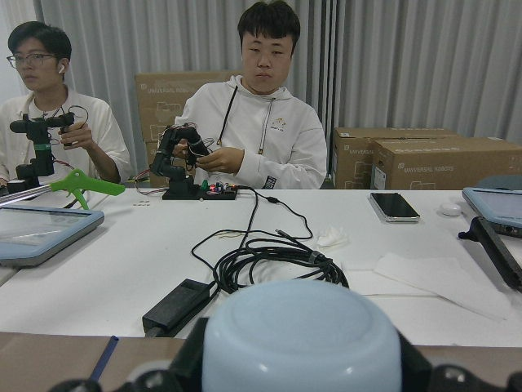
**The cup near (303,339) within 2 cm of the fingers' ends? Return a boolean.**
False

